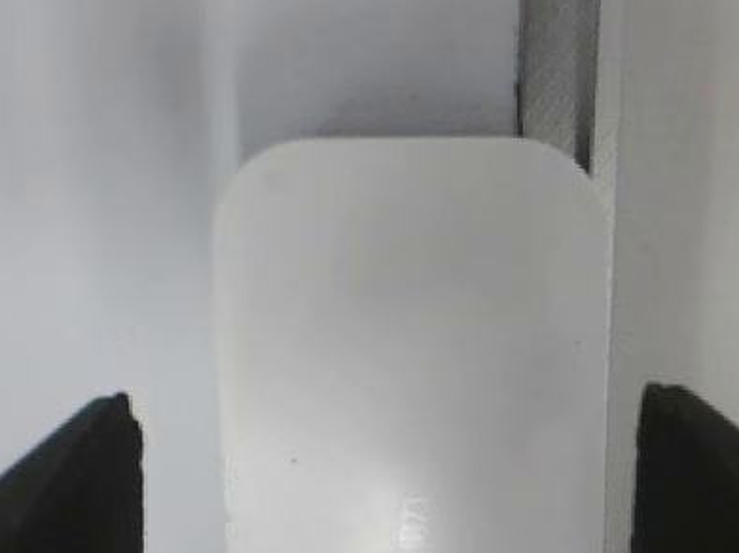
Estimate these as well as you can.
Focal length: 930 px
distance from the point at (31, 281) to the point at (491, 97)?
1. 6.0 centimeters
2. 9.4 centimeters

2

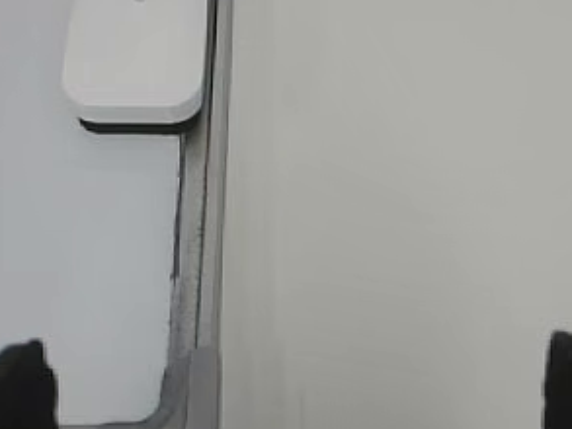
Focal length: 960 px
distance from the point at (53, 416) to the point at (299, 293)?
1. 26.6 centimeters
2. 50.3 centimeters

1

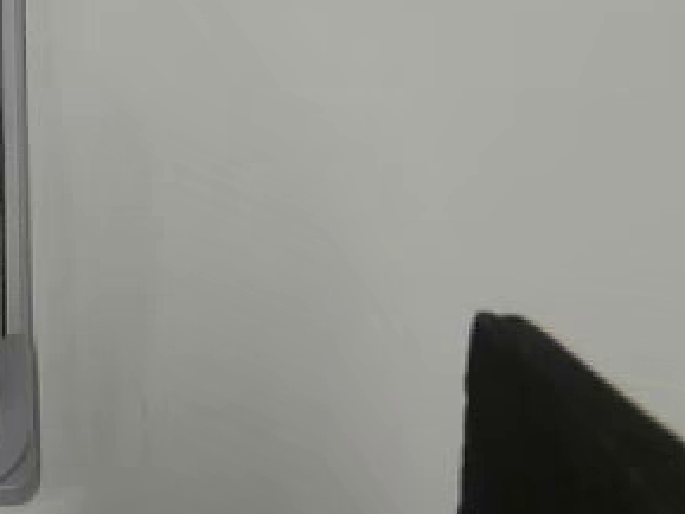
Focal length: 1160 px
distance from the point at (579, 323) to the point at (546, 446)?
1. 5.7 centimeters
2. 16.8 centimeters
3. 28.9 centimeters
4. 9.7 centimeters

3

